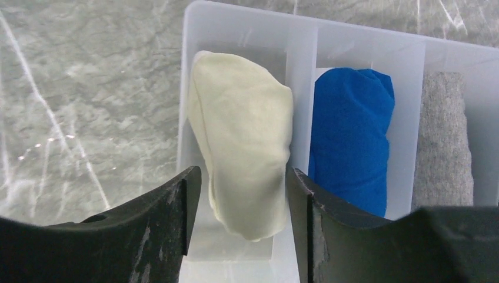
Looking down the gripper's axis, how far ahead of the tips is the cloth at x=354, y=98? Answer: Roughly 4.0 cm.
How much do the fingers need to go left or right to get in line with the cloth at x=354, y=98? Answer: Right 6.8 cm.
